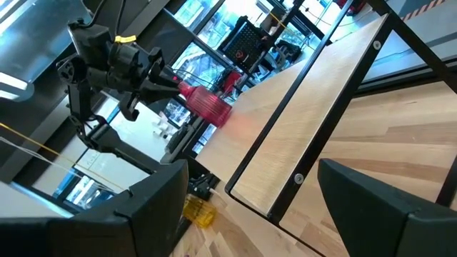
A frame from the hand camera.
Does the red vase located at 207,106 lie left or right of the jaws?
Left.
How much does the wrist need to advance for the fingertips to be even with the red vase located at 207,106?
39.3 centimetres.
